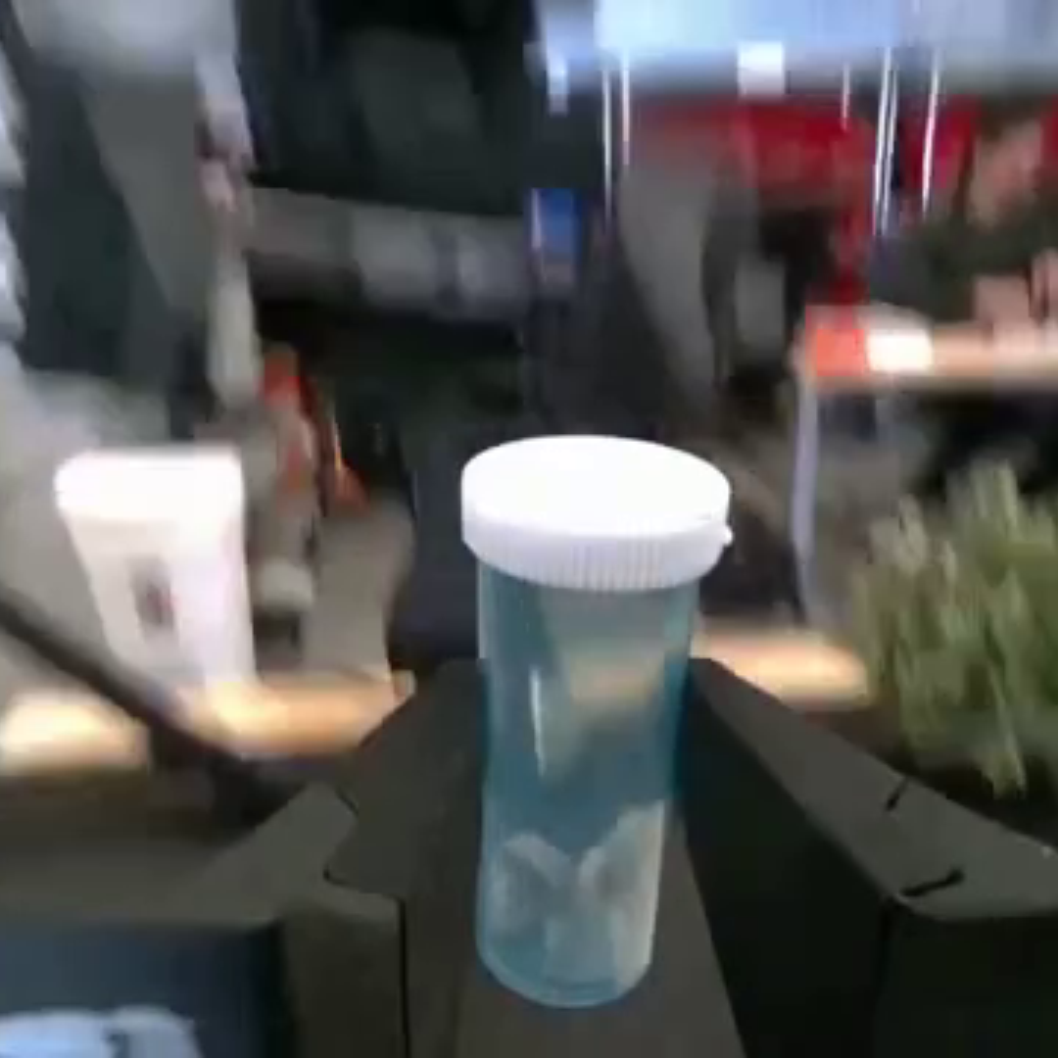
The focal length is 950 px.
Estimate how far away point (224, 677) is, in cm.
247.5
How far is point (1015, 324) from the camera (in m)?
2.652
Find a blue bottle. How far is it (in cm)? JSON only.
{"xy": [598, 512], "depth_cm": 9.0}
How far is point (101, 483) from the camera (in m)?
2.309
